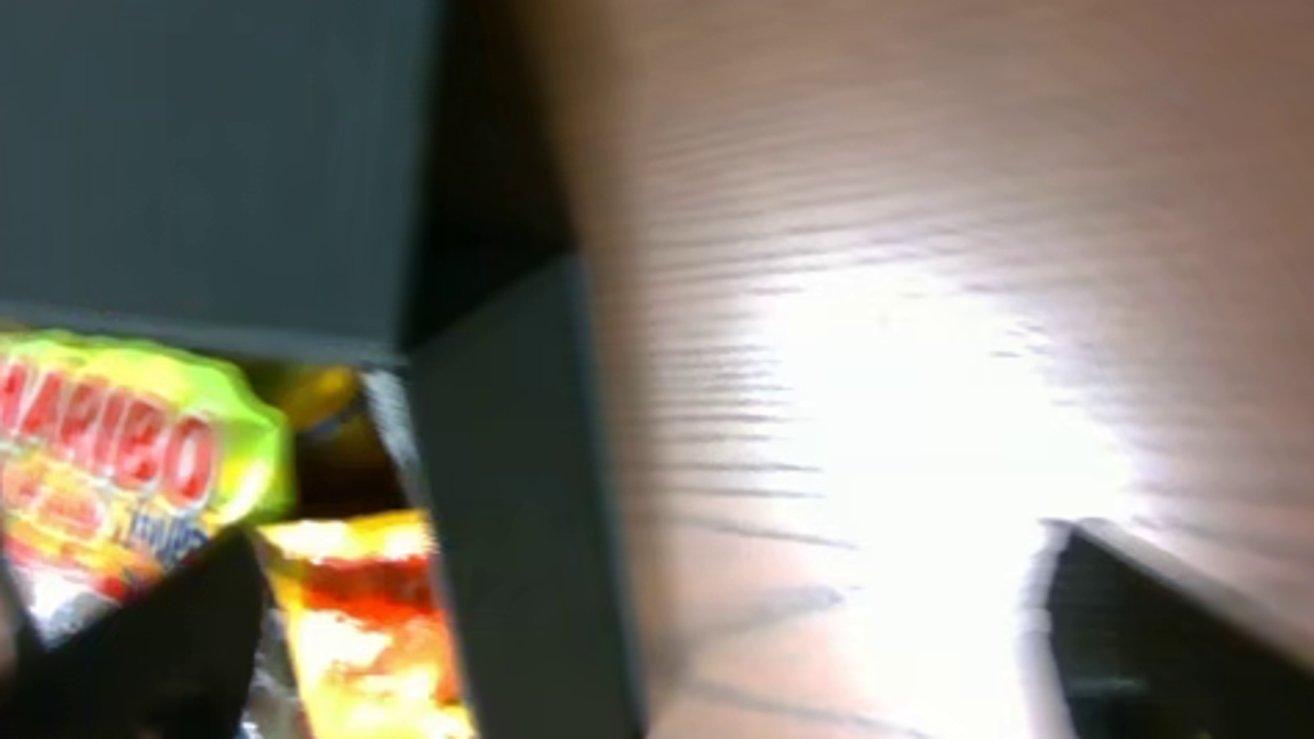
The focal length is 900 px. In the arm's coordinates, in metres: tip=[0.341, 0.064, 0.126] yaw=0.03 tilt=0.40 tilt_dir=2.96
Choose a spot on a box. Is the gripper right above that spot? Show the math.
Box: at (236, 214)
Where the gripper would land: (870, 225)
Gap right in the picture ≈ -0.120 m
Gap up in the picture ≈ 0.011 m
Picture right, in the arm's axes = (cos(yaw), sin(yaw)) = (cos(0.03), sin(0.03)) = (1.000, 0.030)
Picture up, in the arm's axes = (-sin(yaw), cos(yaw)) = (-0.030, 1.000)
Move = gap right × picture right + gap up × picture up = -0.120 × (1.000, 0.030) + 0.011 × (-0.030, 1.000) = (-0.120, 0.007) m
Goal = tip + move = (0.341, 0.064) + (-0.120, 0.007) = (0.221, 0.071) m
Length of the move = √((-0.120)² + 0.007²) = 0.120 m
Lined up (within 0.02 m)? 0.120 ≥ 0.02, so no
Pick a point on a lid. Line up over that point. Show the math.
Lid: at (125, 242)
Where the gripper would land: (870, 225)
Gap right in the picture ≈ -0.155 m
Gap up in the picture ≈ 0.001 m
Picture right, in the arm's axes = (cos(yaw), sin(yaw)) = (cos(0.03), sin(0.03)) = (1.000, 0.030)
Picture up, in the arm's axes = (-sin(yaw), cos(yaw)) = (-0.030, 1.000)
Move = gap right × picture right + gap up × picture up = -0.155 × (1.000, 0.030) + 0.001 × (-0.030, 1.000) = (-0.155, -0.004) m
Goal = tip + move = (0.341, 0.064) + (-0.155, -0.004) = (0.186, 0.060) m
Length of the move = √((-0.155)² + (-0.004)²) = 0.155 m
Lined up to begin with (within 0.02 m)? 0.155 ≥ 0.02, so no
